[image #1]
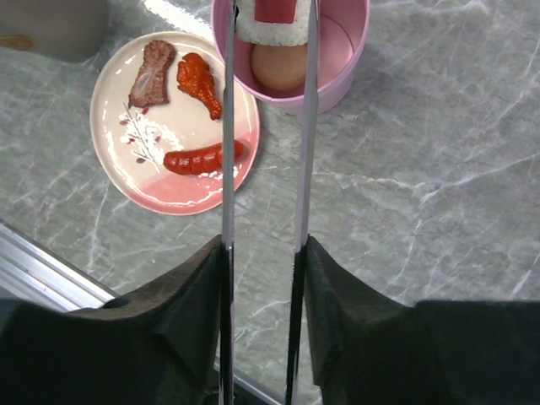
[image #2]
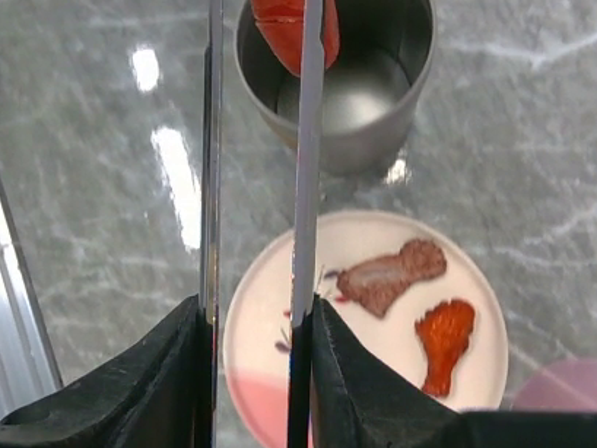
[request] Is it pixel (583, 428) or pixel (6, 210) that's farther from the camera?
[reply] pixel (6, 210)
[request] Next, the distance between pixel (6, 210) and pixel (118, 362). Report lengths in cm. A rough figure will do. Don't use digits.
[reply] forty-four centimetres
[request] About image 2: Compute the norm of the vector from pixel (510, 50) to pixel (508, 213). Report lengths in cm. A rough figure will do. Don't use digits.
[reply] twelve centimetres
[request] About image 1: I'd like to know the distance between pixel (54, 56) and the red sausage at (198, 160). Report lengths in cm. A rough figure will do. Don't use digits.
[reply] twenty centimetres
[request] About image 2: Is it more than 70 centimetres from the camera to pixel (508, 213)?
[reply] no
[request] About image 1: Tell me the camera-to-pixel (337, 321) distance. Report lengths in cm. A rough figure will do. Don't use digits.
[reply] six centimetres
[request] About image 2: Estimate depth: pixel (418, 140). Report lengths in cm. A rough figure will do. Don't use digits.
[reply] forty-four centimetres
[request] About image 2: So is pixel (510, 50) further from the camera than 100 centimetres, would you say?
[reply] no
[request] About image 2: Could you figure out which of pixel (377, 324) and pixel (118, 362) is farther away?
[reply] pixel (377, 324)
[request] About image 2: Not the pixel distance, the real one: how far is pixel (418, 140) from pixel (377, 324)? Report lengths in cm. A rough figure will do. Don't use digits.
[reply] fourteen centimetres
